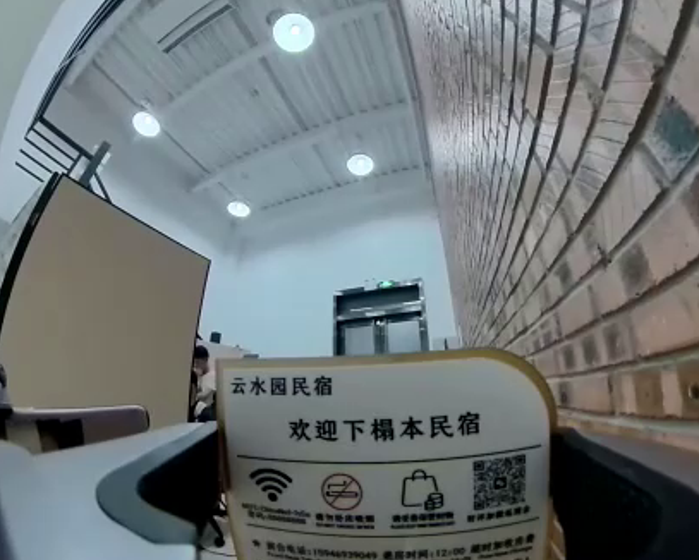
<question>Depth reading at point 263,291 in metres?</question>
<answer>6.26 metres.</answer>
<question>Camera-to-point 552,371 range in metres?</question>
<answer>0.37 metres.</answer>
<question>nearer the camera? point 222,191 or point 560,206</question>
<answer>Point 560,206.</answer>
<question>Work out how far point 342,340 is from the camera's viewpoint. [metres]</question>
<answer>5.17 metres.</answer>
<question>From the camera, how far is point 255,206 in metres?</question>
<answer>7.03 metres.</answer>
